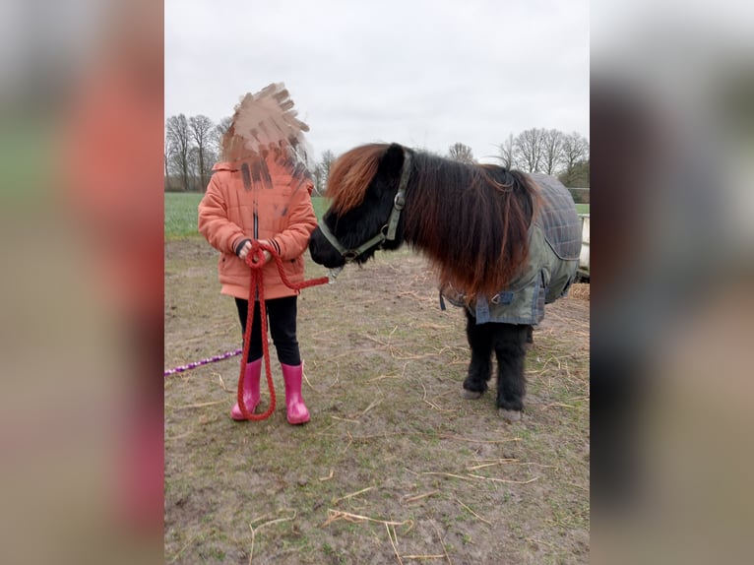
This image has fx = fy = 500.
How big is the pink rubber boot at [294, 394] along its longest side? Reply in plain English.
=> It's 0.21 m long.
